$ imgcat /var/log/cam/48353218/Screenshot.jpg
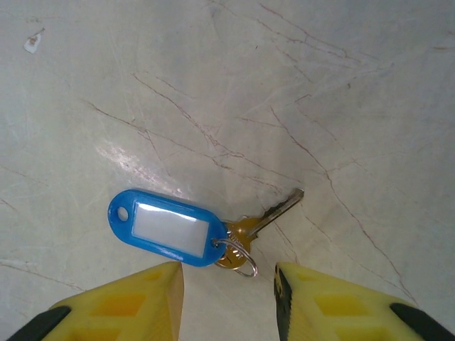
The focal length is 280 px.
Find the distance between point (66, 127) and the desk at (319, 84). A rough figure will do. 96mm.
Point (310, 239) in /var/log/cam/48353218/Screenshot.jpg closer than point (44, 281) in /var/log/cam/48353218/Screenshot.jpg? Yes.
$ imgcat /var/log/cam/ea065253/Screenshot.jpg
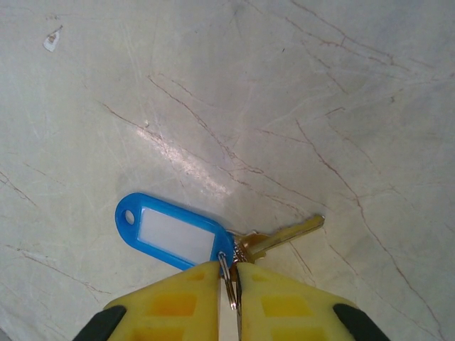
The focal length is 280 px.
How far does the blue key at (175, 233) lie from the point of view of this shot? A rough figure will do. 103mm.
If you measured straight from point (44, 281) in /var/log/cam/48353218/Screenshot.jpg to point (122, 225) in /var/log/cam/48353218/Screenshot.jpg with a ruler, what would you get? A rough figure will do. 55mm.
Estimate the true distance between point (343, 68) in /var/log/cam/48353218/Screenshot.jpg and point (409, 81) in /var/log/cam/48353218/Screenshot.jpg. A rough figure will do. 19mm.
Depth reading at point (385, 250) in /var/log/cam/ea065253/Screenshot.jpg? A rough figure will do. 79mm.
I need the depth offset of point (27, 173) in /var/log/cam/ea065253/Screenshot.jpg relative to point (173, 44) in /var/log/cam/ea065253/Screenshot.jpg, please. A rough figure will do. 37mm.
